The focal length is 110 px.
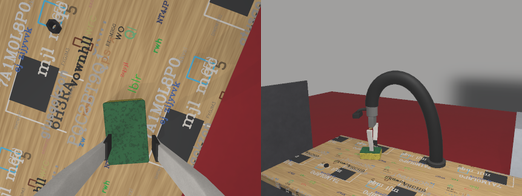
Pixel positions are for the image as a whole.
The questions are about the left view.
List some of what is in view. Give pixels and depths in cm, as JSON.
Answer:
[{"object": "nut", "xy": [51, 25], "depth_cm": 19.3}, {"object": "sponge", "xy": [127, 131], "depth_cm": 16.8}]

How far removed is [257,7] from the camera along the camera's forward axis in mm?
192

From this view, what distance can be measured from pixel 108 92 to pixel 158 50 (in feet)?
0.395

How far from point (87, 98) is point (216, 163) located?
1289mm

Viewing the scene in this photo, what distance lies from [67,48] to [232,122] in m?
1.298

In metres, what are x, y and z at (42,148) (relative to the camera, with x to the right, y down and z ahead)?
(-0.173, 0.099, 0.211)

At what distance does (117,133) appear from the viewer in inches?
6.62

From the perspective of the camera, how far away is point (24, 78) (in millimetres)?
203

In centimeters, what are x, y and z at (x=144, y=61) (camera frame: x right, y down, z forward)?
(2.7, -6.8, 19.9)

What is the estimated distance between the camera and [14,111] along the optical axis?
20.7 centimetres

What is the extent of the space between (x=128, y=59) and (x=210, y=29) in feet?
0.520

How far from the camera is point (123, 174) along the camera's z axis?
21.3 centimetres

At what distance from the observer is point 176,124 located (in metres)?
0.206

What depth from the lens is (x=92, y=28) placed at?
0.197 meters

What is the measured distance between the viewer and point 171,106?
0.670 ft

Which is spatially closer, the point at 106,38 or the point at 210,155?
the point at 106,38

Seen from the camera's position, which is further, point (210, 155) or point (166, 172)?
point (210, 155)
